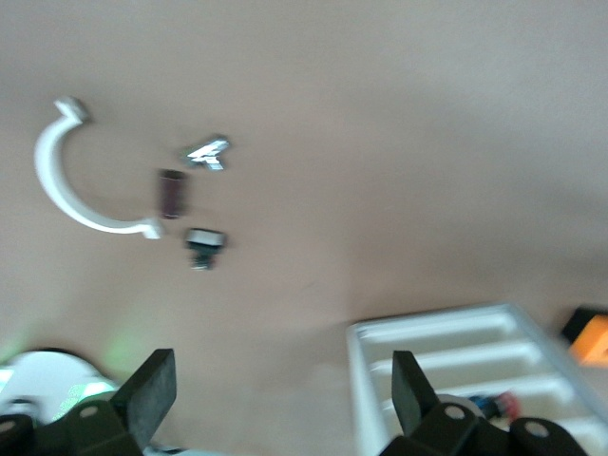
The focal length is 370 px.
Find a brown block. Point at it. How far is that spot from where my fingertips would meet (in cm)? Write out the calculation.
Where the fingertips would meet: at (283, 371), depth ≈ 16.4 cm
Brown block: at (172, 194), depth ≈ 48.0 cm
Ahead = object depth - fingertip depth = 48.0 - 16.4 = 31.6 cm
Right of the fingertips ≈ -16.5 cm
Down from the fingertips ≈ -11.2 cm
Straight-line distance = √(ahead² + right² + down²) = √(31.6² + (-16.5)² + (-11.2)²) = 37.4 cm
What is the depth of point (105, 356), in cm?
64.8
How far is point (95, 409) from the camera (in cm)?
10.5
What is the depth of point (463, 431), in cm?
9.7
